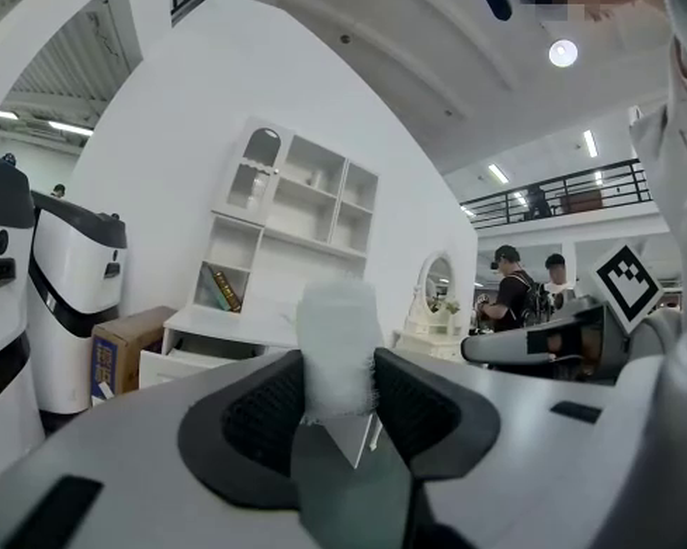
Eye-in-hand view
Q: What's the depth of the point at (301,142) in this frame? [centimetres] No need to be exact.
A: 121 cm
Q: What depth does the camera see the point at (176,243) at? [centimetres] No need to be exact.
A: 108 cm
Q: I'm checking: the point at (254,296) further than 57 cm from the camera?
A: yes
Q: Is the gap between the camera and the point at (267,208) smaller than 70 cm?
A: no
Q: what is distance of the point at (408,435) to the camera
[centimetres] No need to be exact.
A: 8 cm
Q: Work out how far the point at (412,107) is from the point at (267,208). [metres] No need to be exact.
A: 5.24 m
